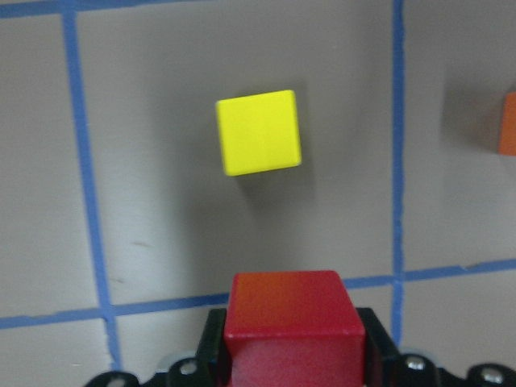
Operator: Sliding a ruler held flat across the picture from its top edge downward, which of the yellow block at (259, 131) or the red block at (294, 332) does the ruler reach first?
Robot: The yellow block.
Operator: If an ultrasonic sensor beside the lens pinged both, which echo would return first: the red block at (294, 332) or the yellow block at (259, 131)?
Robot: The red block.
